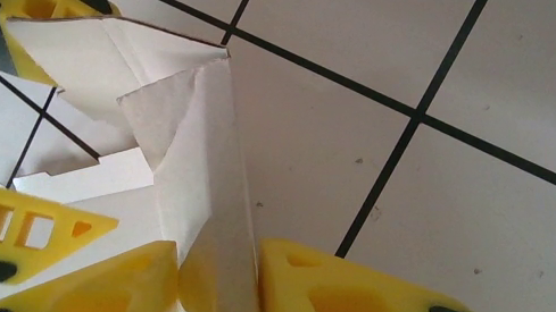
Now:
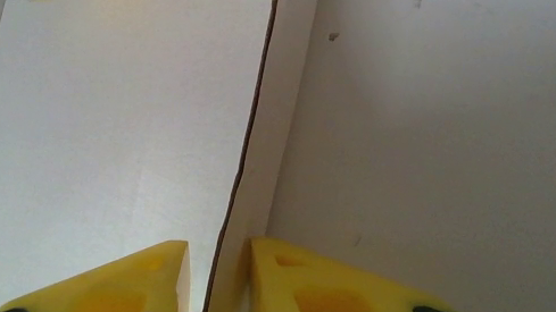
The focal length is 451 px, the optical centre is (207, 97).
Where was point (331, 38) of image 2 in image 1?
[475, 271]
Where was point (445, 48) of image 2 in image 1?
[552, 310]
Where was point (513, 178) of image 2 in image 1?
out of view
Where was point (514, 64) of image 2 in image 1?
out of view
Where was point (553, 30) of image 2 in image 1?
out of view
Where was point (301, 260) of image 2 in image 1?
on the gripper
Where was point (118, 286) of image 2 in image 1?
on the gripper
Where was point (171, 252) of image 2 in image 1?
on the gripper
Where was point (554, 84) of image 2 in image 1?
out of view
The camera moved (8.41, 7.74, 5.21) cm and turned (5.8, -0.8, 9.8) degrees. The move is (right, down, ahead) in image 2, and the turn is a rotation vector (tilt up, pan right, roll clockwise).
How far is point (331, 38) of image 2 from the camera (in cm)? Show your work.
In image 1: (475, 271)
Lens distortion: small
Without the rotation = (475, 271) rotated by (-5.8, 0.8, -9.8) degrees = (526, 275)
Shift in y = 275 - 38 = 237 px
Pixels from centre = 275 - 97 = 178 px
Depth = (focal length * move down - pixels from centre * move ahead) / shift = (451 * 7.74 - 178 * 5.21) / 237 = (3490.74 - 927.38) / 237 = 2563.36 / 237 = 10.8 cm
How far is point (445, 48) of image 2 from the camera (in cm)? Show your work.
In image 1: (552, 310)
Lens distortion: small
Without the rotation = (552, 310) rotated by (-5.8, 0.8, -9.8) degrees = (617, 304)
Shift in y = 304 - 48 = 256 px
Pixels from centre = 304 - 97 = 207 px
Depth = (focal length * move down - pixels from centre * move ahead) / shift = (451 * 7.74 - 207 * 5.21) / 256 = (3490.74 - 1078.47) / 256 = 2412.27 / 256 = 9.4 cm
